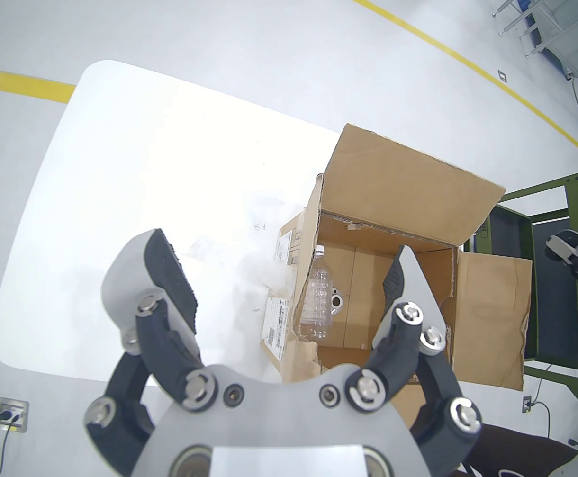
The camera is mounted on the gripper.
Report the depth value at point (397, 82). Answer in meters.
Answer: About 1.534m from the camera.
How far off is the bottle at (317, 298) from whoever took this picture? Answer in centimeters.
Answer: It's roughly 42.8cm from the lens.
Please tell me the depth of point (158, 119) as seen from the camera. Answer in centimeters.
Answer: Close to 43.7cm.
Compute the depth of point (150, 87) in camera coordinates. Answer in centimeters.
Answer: Depth: 44.1cm.
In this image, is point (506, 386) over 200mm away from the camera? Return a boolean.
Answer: true
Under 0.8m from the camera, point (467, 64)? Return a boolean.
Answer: false
